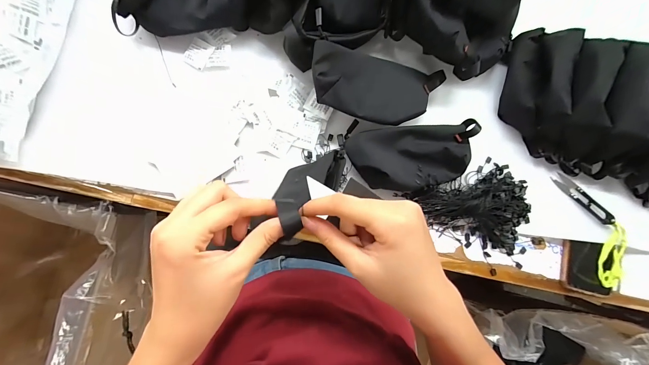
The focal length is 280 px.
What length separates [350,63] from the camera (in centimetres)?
39.3

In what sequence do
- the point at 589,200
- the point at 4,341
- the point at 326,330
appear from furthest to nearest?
the point at 4,341
the point at 589,200
the point at 326,330

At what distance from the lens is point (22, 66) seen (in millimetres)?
364

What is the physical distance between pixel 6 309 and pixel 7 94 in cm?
75.7

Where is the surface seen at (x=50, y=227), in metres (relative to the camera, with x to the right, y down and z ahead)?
(-0.836, 0.137, 0.839)

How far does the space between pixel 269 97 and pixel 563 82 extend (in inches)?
16.84

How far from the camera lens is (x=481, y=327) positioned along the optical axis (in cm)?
58.0

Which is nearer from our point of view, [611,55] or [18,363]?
[611,55]

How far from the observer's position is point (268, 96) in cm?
41.3

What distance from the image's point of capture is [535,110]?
409mm

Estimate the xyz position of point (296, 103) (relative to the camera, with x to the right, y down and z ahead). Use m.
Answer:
(-0.042, -0.120, 0.417)

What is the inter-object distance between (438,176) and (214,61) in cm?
38.3

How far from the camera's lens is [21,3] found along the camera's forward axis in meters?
0.362

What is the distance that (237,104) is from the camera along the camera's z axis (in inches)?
16.27

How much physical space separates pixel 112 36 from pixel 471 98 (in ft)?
1.862

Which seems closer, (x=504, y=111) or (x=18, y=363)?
(x=504, y=111)

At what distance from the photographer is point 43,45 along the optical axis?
0.381 meters

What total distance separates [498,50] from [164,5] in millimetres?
497

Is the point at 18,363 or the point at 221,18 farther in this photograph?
the point at 18,363

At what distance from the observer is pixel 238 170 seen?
400mm

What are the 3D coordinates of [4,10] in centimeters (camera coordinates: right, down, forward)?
(-40.7, -21.9, 35.0)

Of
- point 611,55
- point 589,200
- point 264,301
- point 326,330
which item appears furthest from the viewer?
point 589,200

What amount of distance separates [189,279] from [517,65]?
52.3cm
